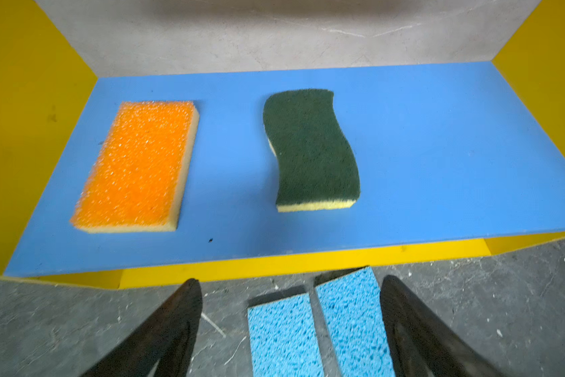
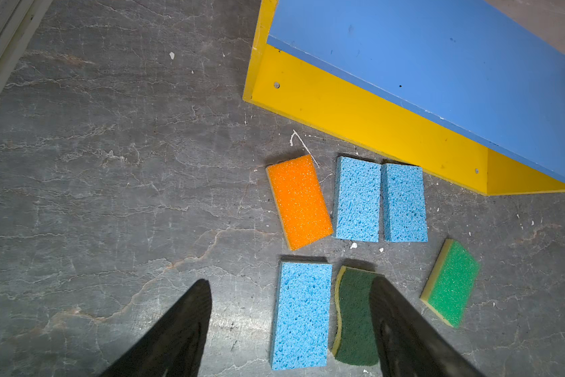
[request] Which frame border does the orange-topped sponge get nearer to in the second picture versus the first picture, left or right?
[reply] Right.
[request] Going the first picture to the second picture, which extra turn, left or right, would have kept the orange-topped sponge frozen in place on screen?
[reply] Right.
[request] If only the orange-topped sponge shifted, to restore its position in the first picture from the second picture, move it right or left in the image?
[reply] Left.
